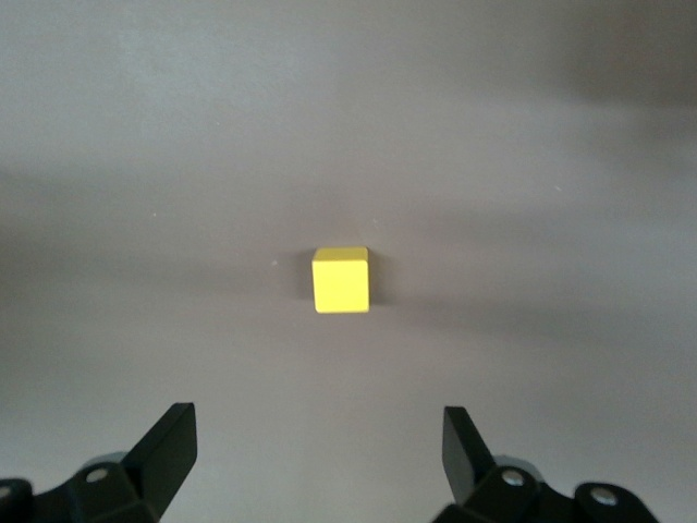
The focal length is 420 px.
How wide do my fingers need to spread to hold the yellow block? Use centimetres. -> 5.0 centimeters
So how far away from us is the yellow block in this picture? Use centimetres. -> 38.2 centimeters
